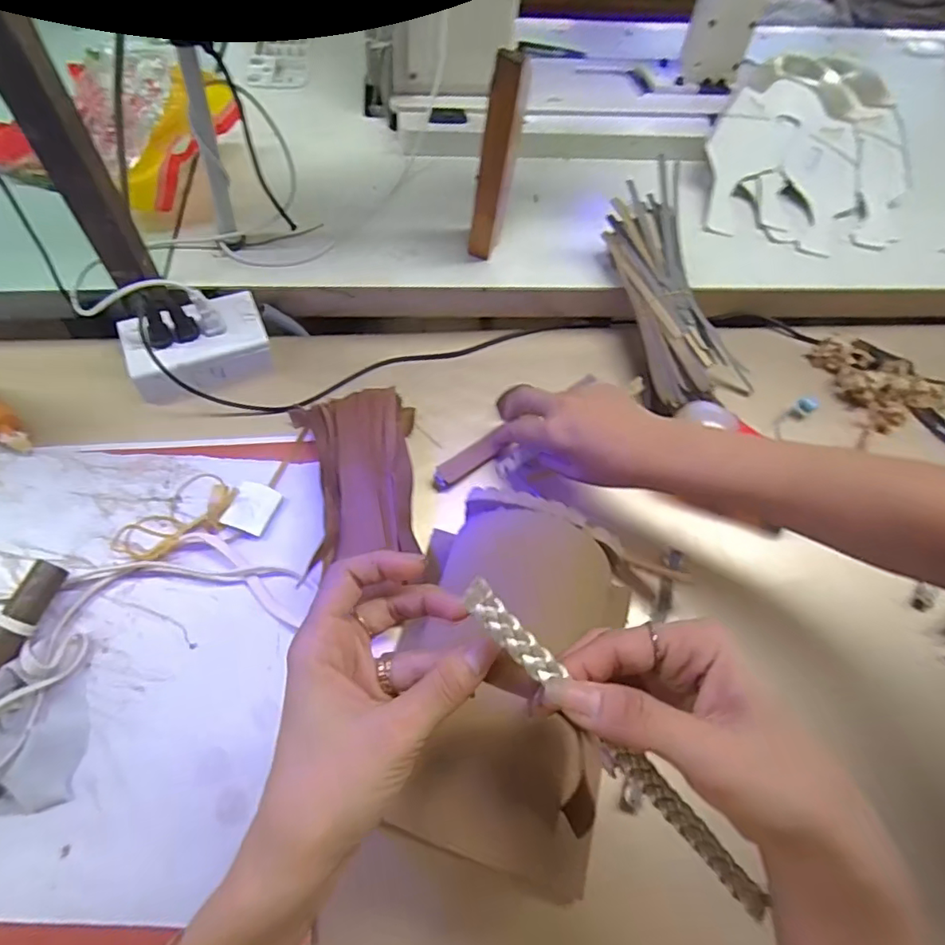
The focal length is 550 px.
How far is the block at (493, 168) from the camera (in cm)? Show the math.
Edges: (514, 49), (482, 259)
Actual size ≈ 19.2 cm
Size in the image = √((514 - 482)² + (259 - 49)²) = 212 px
Depth = focal length × actual size / size in the image = 550 × 19.2 / 212 = 49.8 cm
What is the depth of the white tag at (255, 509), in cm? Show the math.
Edges: (265, 484), (238, 531)
Actual size ≈ 4.4 cm
Size in the image = √((265 - 238)² + (531 - 484)²) = 54 px
Depth = focal length × actual size / size in the image = 550 × 4.4 / 54 = 44.8 cm
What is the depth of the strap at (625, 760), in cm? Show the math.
Edges: (469, 589), (766, 914)
Actual size ≈ 18.4 cm
Size in the image = √((766 - 469)² + (914 - 589)²) = 440 px
Depth = focal length × actual size / size in the image = 550 × 18.4 / 440 = 23.0 cm
